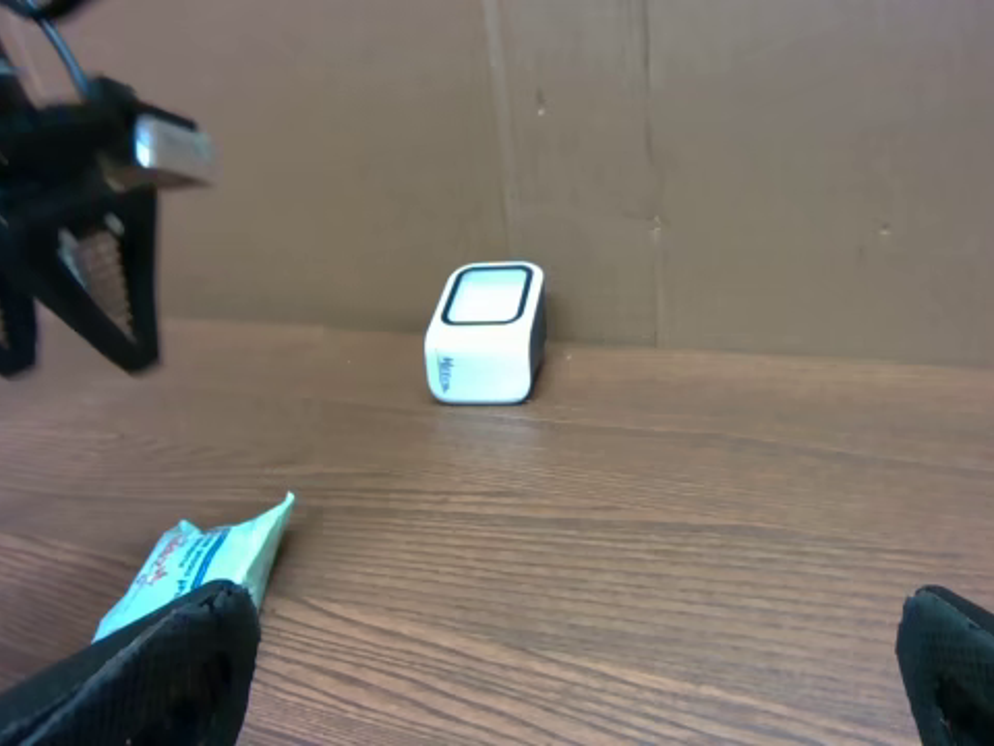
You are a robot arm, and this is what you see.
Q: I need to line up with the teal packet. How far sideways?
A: 20 centimeters left
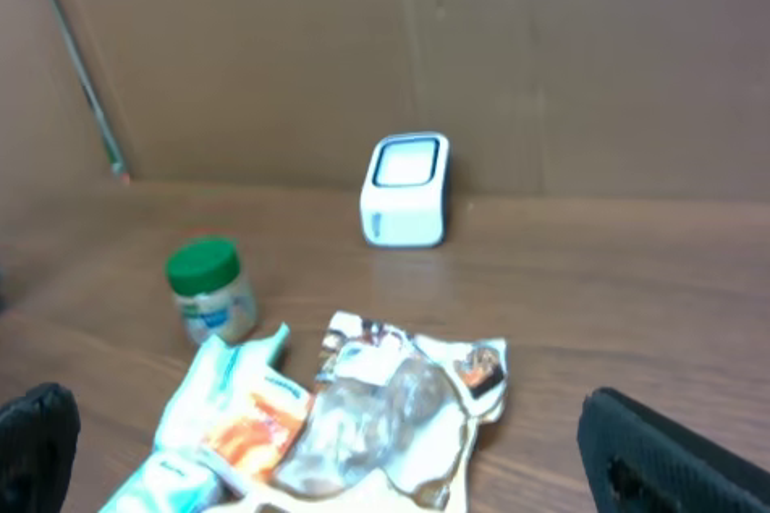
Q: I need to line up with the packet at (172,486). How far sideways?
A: 10 centimeters left
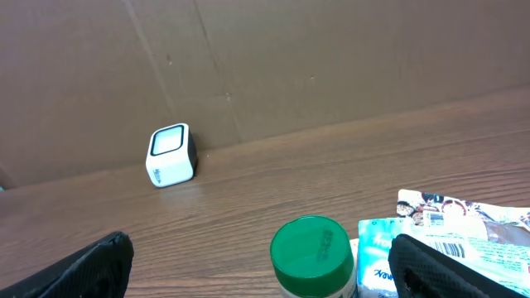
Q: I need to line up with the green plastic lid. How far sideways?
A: 4 centimeters right
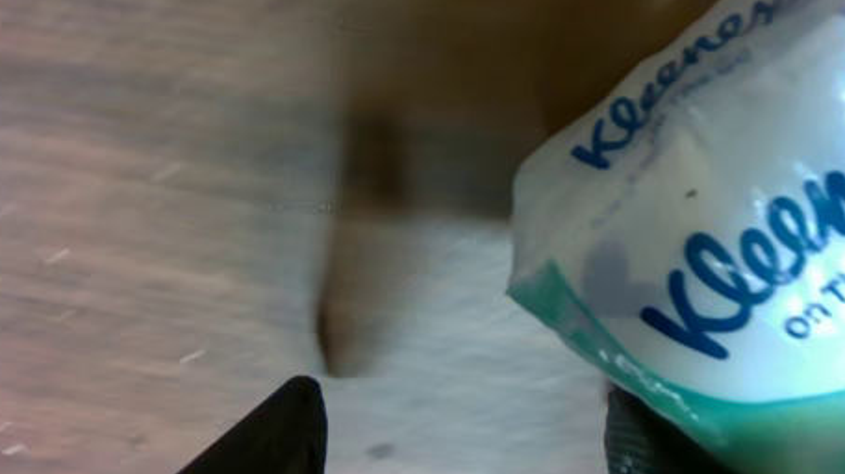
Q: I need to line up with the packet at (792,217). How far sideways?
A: 3 centimeters right
